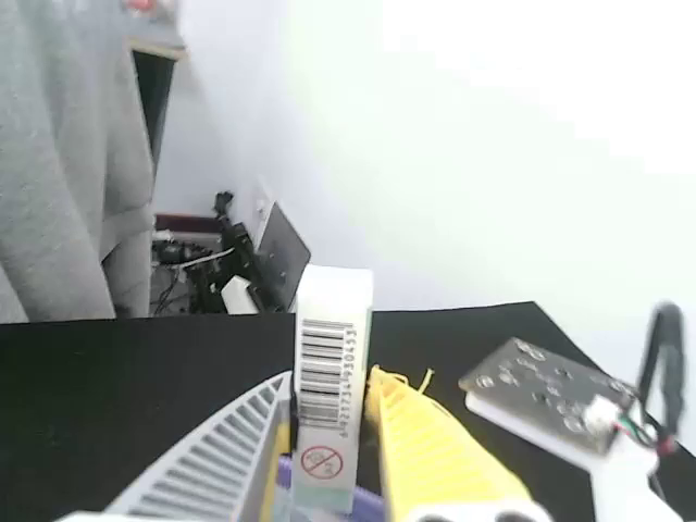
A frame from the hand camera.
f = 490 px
Question: Say the depth of the white barcoded stick @ (x=332, y=358). [inches] Use a full sentence.
Answer: The range from the camera to the white barcoded stick @ (x=332, y=358) is 5.3 in.

Question: What distance separates the point at (x=645, y=117) from the camera, in inches? Use a full sentence.
Answer: The scene depth at the point at (x=645, y=117) is 24.4 in.

Question: How far into the scene is the point at (x=597, y=124), counting from the camera, in inches? Use a full sentence.
Answer: The point at (x=597, y=124) sits 26.3 in from the camera.

Question: what's the real distance the white barcoded stick @ (x=332, y=358) to the point at (x=502, y=59)
[inches] Use a full sentence.
Answer: The estimated distance from the point at (x=502, y=59) to the white barcoded stick @ (x=332, y=358) is 31.0 in.

Question: Hey, which is nearer the camera, the point at (x=502, y=59) or the point at (x=181, y=463)? Use a full sentence.
Answer: Between the point at (x=502, y=59) and the point at (x=181, y=463), the lens is nearest to the point at (x=181, y=463).

Question: For this image, determine the depth of the point at (x=69, y=393). [inches] Use a full sentence.
Answer: The point at (x=69, y=393) lies at roughly 14.4 in from the camera.

